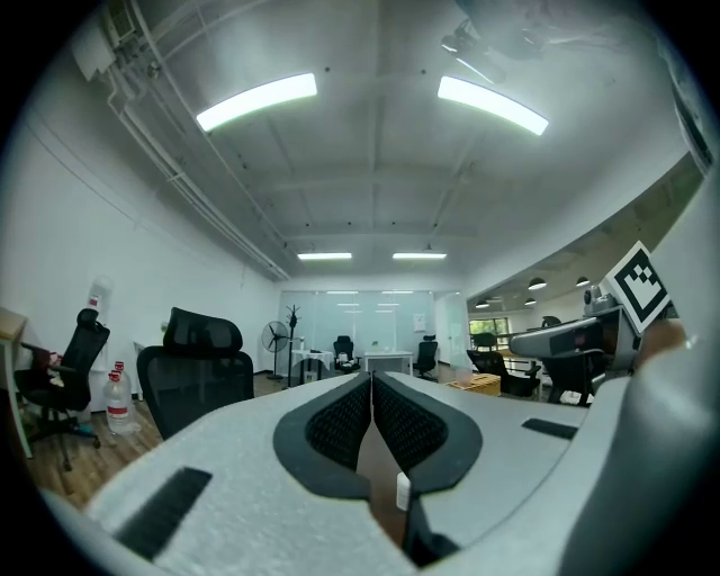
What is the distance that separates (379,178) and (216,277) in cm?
338.2

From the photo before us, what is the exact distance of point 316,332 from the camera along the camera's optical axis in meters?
4.226

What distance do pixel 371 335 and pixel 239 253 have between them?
3646 mm

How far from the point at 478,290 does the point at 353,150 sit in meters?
4.421

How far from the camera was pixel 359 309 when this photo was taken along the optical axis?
14.576ft

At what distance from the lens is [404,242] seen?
4398 millimetres

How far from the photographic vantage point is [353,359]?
3.948 meters

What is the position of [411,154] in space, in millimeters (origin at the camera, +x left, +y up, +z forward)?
(-727, 2164, 2285)

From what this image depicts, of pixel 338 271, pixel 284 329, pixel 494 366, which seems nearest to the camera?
pixel 494 366

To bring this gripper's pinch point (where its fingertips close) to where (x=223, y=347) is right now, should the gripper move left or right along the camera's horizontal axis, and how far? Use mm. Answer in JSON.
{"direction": "left", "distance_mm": 601}

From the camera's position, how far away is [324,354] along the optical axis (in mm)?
3436

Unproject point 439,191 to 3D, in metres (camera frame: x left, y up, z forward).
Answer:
(-1.442, 1.908, 2.942)

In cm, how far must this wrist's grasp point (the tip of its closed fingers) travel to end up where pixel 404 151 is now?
314.6

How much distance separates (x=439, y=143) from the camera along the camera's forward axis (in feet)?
6.645

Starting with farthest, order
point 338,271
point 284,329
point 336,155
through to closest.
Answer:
point 338,271, point 284,329, point 336,155

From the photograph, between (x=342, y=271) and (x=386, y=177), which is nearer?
(x=386, y=177)

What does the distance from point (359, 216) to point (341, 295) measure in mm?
2089

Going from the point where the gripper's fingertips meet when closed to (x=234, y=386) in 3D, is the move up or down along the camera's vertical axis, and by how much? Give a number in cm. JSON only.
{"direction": "down", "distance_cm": 36.1}

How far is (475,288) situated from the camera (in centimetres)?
432.0

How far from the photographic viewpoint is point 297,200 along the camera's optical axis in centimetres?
317.6

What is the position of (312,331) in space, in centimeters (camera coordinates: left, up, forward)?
(139.6, -111.7, 422.7)

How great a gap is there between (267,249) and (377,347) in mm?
3706

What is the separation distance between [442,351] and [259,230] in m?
5.991

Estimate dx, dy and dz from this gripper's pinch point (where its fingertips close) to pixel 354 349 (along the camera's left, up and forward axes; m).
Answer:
(0.287, -1.481, 4.013)

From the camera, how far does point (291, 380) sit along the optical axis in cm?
340.6

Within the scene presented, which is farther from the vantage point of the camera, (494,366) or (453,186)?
(453,186)

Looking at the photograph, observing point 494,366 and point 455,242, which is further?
point 455,242
